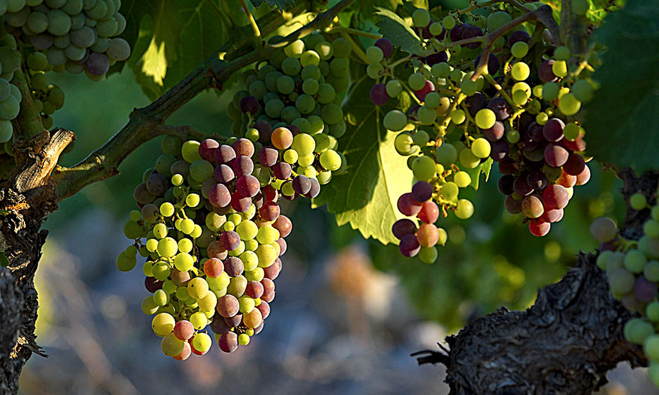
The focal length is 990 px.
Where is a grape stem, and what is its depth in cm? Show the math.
Position in the image: (511, 24)
Edges: (472, 76), (551, 11)
Apparent size = √((551 - 472)² + (76 - 11)²) = 102 px
Physical size ≈ 5.8 cm
Depth = focal length × physical size / apparent size = 990 × 5.8 / 102 = 56.3 cm
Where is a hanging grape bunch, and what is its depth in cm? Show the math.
Position in the image: (482, 122)
Edges: (453, 15), (531, 232)
Apparent size = √((531 - 453)² + (232 - 15)²) = 231 px
Physical size ≈ 13.3 cm
Depth = focal length × physical size / apparent size = 990 × 13.3 / 231 = 57.0 cm
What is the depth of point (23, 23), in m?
0.60
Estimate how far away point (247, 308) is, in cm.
62.7
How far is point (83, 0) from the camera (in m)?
0.62
